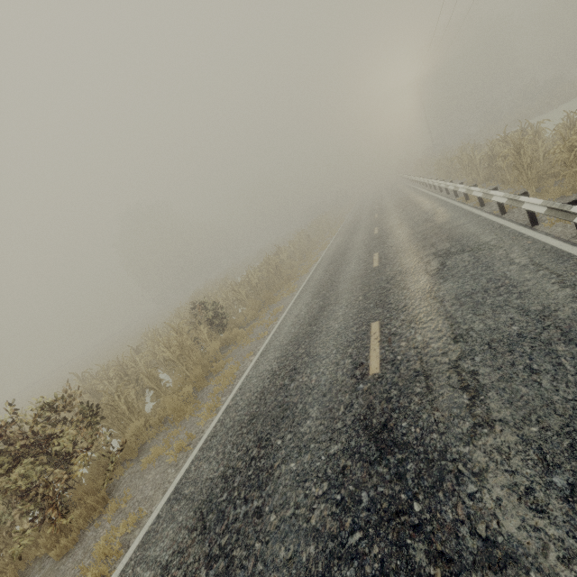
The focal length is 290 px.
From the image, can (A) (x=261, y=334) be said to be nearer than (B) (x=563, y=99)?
Yes

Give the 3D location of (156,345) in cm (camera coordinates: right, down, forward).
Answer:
(-550, 239, 1202)

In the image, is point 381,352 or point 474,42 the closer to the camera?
point 381,352

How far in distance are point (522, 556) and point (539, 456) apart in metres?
0.84

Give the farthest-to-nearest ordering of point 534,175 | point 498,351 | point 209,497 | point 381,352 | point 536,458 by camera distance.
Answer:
point 534,175 > point 381,352 > point 209,497 > point 498,351 > point 536,458

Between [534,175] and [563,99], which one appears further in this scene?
[563,99]

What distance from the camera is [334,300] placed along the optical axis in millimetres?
8898

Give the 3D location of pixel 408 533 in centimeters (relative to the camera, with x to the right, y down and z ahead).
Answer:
(102, 208, 245)

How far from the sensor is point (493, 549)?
6.89 ft

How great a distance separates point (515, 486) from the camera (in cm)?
238

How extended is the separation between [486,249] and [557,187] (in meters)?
3.50

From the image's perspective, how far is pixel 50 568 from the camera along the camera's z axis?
15.9 ft

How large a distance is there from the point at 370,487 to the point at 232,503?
192 cm

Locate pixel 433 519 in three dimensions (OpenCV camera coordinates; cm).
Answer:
(123, 196, 245)

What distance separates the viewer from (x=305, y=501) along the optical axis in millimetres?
3219

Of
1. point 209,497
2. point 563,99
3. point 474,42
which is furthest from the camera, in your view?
point 474,42

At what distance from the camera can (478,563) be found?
2078 millimetres

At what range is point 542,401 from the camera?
2.91 m

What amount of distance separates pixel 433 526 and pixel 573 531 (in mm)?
921
